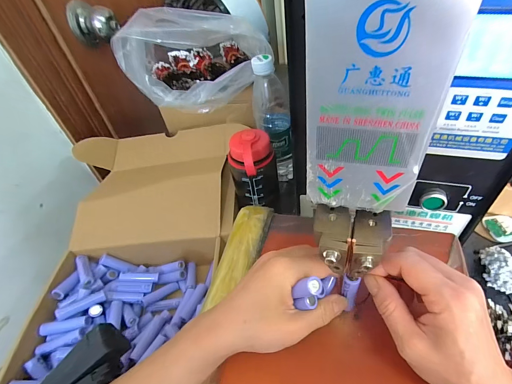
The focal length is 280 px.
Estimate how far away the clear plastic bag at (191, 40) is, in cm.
47.3
